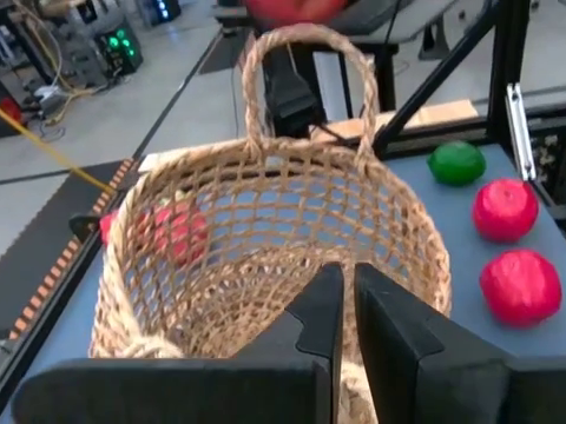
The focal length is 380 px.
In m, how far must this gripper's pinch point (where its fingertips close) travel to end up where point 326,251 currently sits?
0.387

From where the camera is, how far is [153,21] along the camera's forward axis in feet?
18.007

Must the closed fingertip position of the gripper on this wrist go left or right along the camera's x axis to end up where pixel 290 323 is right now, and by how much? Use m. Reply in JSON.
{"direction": "left", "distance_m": 0.018}

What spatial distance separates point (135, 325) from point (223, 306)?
0.275m

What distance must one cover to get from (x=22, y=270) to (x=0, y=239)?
0.505 metres

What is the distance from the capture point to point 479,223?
18.99 inches

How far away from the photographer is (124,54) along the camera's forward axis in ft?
15.637

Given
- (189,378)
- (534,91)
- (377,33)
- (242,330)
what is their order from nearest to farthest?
1. (189,378)
2. (242,330)
3. (377,33)
4. (534,91)

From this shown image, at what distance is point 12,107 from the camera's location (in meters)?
3.977

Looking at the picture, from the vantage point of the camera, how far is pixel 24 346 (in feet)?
1.791

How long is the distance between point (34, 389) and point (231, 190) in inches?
15.97

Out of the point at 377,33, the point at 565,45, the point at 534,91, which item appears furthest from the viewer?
the point at 565,45

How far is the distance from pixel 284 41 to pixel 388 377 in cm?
31.8

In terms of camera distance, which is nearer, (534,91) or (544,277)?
(544,277)

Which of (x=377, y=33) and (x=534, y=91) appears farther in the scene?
(x=534, y=91)

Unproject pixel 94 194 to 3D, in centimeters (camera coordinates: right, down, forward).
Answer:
(-127.6, -11.5, 271.0)

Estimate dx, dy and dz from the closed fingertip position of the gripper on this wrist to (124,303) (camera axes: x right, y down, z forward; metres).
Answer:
(-0.118, 0.037, 0.139)

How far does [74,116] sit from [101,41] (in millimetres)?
1142

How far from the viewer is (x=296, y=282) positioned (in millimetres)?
507

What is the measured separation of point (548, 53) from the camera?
9.137 ft

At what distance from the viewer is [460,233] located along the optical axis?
51.9cm

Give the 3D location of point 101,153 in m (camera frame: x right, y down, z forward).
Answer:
(-1.459, -0.472, 3.221)

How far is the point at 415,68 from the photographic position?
300.5cm

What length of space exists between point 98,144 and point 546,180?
344.1 centimetres

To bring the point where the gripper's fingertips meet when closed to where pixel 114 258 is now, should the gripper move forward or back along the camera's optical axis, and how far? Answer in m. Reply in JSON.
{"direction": "forward", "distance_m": 0.167}

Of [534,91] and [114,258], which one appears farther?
[534,91]

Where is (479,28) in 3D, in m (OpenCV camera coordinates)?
(0.293, -0.274, 0.545)
